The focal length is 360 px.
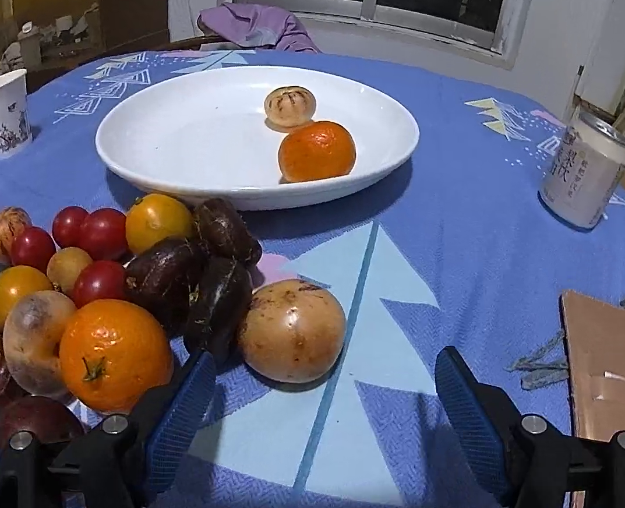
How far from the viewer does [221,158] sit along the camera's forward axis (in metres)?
0.256

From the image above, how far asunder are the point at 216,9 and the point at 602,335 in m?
1.250

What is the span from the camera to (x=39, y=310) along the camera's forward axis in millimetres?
108

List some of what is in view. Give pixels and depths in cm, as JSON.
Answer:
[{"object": "brown wallet", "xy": [615, 385], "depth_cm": 13.3}, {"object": "plate", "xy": [185, 141], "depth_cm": 27.5}, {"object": "drink can", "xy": [584, 179], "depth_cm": 22.1}, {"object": "tan round fruit", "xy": [292, 330], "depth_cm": 12.6}]

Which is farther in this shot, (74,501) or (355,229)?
(355,229)

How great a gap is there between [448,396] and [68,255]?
0.181 metres

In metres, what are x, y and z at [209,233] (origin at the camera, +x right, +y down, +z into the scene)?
(-0.045, -0.009, 0.155)

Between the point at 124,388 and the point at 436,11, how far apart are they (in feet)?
4.941

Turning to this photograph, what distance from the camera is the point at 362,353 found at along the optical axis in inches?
6.12

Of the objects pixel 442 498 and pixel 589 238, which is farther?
pixel 589 238

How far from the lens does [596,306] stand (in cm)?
17.5

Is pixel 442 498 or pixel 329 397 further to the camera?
pixel 329 397

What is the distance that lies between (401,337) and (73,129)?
38.1 centimetres

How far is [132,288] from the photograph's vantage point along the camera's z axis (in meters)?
0.130

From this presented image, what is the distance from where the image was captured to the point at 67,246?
0.174 metres

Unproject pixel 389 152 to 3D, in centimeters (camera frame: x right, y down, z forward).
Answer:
(5.7, -7.6, 25.7)

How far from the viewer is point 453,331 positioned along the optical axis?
167 mm

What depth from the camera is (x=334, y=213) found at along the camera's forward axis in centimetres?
22.6
